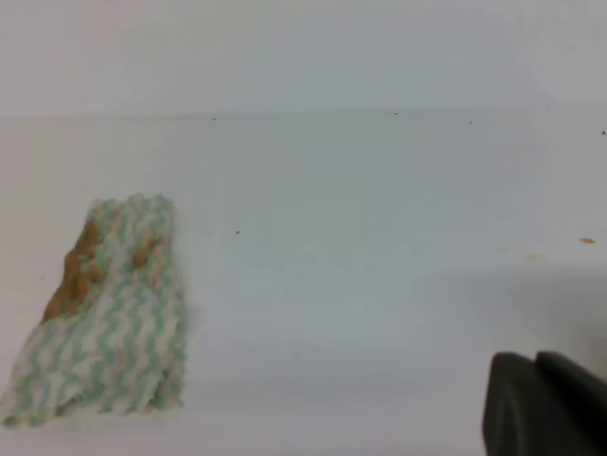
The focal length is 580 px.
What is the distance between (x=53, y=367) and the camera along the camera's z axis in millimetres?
323

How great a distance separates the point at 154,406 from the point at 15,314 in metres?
0.131

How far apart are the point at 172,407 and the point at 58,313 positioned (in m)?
0.109

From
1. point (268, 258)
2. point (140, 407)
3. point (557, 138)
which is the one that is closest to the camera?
point (140, 407)

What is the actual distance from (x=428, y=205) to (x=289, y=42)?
0.230m

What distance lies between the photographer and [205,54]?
1.912ft

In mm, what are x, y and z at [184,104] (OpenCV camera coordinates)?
(-115, -149, 612)

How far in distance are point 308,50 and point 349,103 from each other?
7.0 cm

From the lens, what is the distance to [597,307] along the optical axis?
38.3 centimetres

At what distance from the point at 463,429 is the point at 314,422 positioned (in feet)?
0.258

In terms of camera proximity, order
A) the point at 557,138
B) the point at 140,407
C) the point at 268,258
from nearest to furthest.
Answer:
the point at 140,407 → the point at 268,258 → the point at 557,138

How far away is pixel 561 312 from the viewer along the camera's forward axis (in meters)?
0.378

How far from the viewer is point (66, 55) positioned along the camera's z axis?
1.903 ft

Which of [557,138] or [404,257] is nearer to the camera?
[404,257]

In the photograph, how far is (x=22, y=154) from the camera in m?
0.537

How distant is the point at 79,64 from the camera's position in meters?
0.585

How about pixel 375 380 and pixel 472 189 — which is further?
pixel 472 189

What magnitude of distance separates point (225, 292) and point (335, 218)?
11.6cm

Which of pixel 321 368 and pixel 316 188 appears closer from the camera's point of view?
pixel 321 368

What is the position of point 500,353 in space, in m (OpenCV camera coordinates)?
(0.124, 0.065, 0.348)

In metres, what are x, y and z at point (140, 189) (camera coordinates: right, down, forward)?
(-0.129, -0.047, 0.490)

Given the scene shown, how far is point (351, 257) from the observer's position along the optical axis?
414 mm

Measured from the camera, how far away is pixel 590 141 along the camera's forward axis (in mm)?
560
